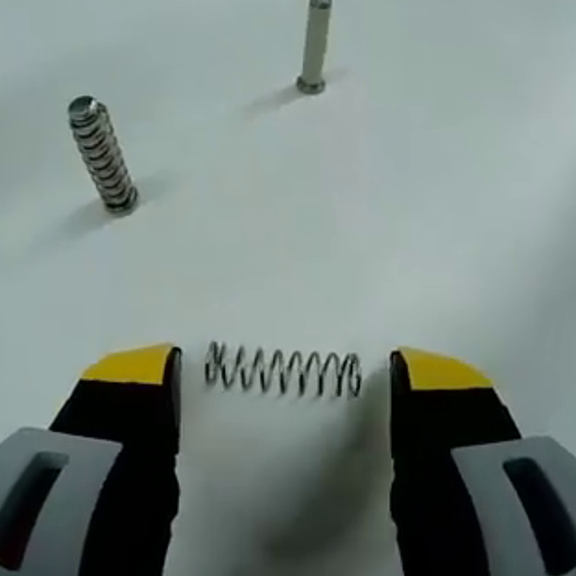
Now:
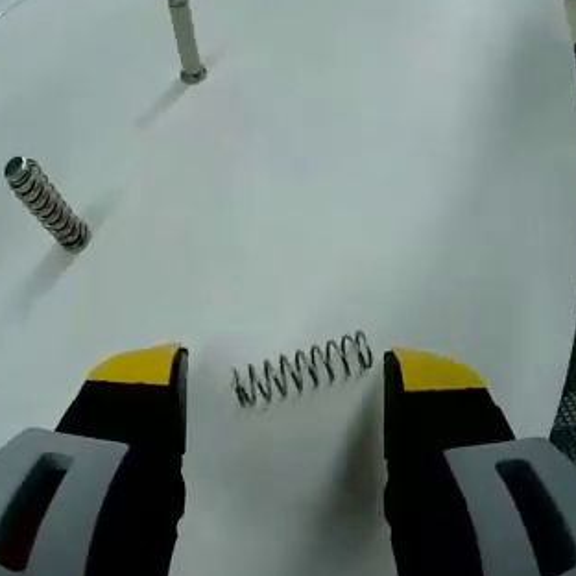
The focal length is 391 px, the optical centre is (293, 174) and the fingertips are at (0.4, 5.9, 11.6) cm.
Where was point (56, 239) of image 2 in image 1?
[101, 195]
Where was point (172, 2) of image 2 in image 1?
[315, 2]
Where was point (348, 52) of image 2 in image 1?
[471, 117]
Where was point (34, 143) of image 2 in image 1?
[116, 89]
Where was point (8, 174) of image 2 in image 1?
[72, 110]
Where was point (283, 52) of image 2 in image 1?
[407, 94]
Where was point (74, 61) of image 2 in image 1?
[194, 27]
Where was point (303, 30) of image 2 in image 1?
[435, 79]
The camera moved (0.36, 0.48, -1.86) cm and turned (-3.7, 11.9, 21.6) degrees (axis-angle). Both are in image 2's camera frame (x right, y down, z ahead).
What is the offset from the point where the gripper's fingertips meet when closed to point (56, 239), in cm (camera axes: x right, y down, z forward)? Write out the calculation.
Same point in image 1: (101, 195)
Lens distortion: too large to triangulate
Depth ≈ 16.1 cm
Right of the camera ≈ -11.3 cm
Down from the camera ≈ 3.1 cm
Offset = (right, down, depth) - fingertips = (-11.3, 3.1, 16.1) - (0.4, 5.9, 11.6) = (-11.7, -2.8, 4.5) cm
Would closing now pinch that exact spot? no
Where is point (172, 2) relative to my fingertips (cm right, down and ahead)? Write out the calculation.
Same point in image 1: (315, 2)
Lens distortion: too large to triangulate
Depth ≈ 19.2 cm
Right of the camera ≈ -6.6 cm
Down from the camera ≈ -9.4 cm
Offset = (right, down, depth) - fingertips = (-6.6, -9.4, 19.2) - (0.4, 5.9, 11.6) = (-7.0, -15.3, 7.6) cm
Would closing now pinch that exact spot? no
